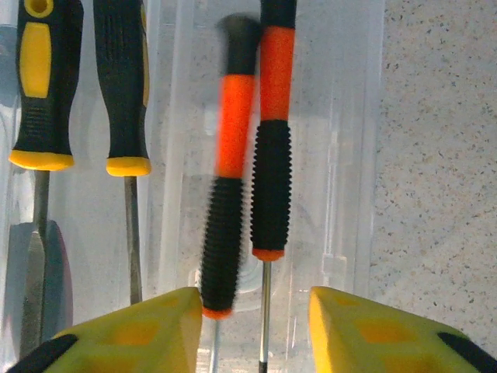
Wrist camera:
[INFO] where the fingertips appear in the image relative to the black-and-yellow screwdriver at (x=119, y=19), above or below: below
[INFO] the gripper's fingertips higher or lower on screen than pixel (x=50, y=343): higher
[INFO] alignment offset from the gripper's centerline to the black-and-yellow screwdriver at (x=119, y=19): left: 4.1 centimeters, then up: 7.8 centimeters
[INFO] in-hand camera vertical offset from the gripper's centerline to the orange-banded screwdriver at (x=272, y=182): up: 3.0 centimeters
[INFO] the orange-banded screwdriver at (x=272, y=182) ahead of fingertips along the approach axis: 2.2 centimeters
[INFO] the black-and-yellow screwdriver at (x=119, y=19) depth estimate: 9.2 centimeters
